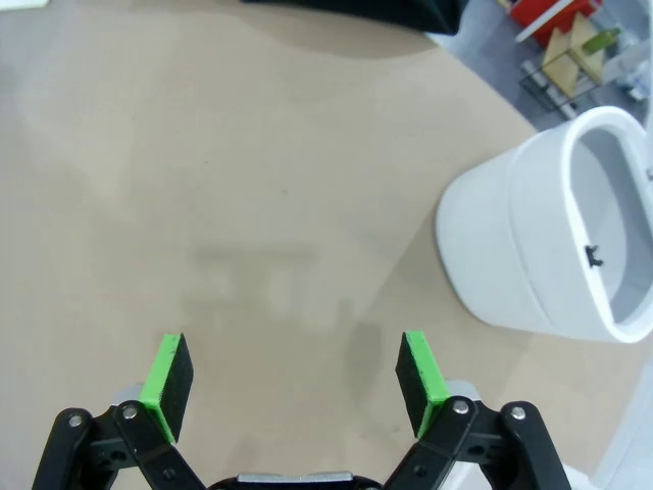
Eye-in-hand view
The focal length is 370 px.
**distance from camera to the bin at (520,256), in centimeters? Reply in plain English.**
Along the camera's viewing axis, the bin at (520,256) is 18.6 cm out.

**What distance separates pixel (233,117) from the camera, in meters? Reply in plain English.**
From the viewpoint of this photo, pixel (233,117) is 0.251 m away.

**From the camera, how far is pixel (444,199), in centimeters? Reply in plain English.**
Pixel (444,199) is at a depth of 27.0 cm.

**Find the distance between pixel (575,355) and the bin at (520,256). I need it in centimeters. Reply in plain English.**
As the crow flies, pixel (575,355) to the bin at (520,256) is 20.9 cm.

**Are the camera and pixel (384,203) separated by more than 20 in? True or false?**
false

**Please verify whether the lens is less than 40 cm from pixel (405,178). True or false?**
true

